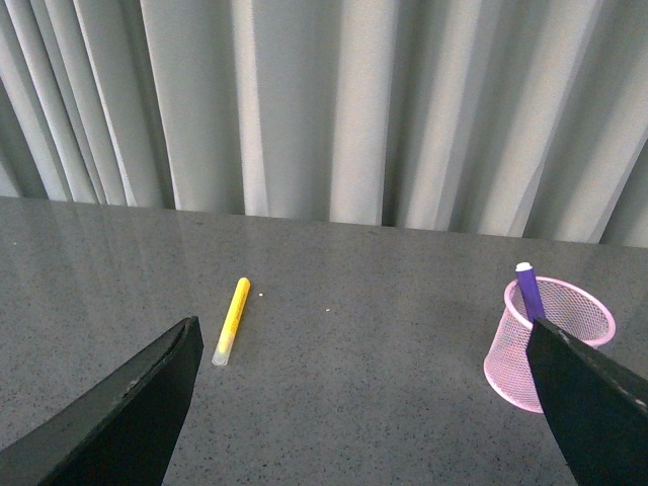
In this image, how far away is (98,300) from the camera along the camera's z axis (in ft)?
1.592

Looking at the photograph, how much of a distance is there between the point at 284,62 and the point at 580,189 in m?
0.496

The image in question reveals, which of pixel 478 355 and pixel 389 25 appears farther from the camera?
pixel 389 25

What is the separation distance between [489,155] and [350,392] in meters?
0.446

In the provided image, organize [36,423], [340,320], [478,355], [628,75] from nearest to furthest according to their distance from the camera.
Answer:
[36,423] < [478,355] < [340,320] < [628,75]

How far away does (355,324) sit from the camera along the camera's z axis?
46.9 cm

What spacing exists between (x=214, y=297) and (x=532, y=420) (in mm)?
365

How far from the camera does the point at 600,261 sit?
615mm

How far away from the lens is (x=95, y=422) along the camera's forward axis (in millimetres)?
64

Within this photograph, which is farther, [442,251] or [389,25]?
[442,251]

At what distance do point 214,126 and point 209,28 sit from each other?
136 mm

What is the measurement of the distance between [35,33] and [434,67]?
538mm

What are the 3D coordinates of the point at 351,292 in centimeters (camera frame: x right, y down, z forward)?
(3.6, 5.5, 52.1)

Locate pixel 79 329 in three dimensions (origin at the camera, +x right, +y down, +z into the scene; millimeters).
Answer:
(-270, 89, 442)

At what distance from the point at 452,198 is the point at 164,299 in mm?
456

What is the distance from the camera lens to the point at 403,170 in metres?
0.652

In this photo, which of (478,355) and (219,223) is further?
(219,223)

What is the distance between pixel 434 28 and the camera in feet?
1.723

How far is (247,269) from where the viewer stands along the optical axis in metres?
0.553

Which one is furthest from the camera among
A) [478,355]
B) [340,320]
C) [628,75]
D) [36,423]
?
[628,75]

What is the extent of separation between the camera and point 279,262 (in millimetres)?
572

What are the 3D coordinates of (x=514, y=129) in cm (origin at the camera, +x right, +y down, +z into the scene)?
(28.0, -17.6, 58.9)

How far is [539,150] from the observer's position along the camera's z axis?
1.905ft
